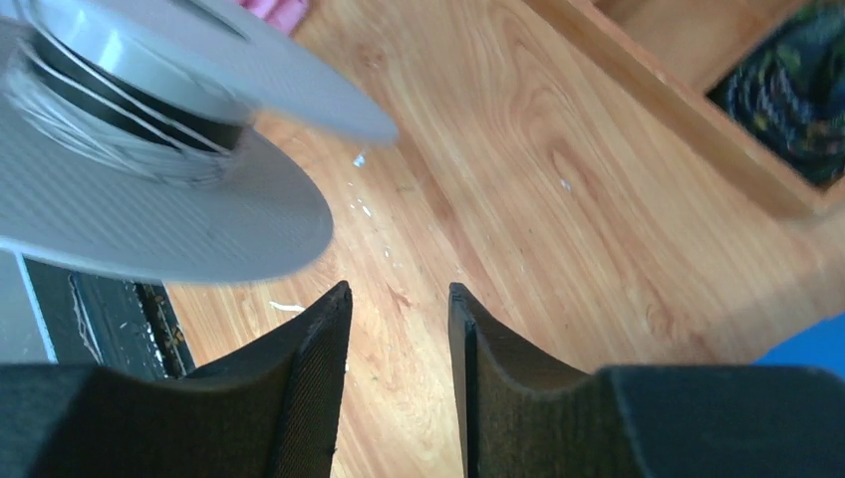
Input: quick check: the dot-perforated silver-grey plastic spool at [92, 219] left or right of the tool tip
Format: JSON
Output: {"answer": "left"}
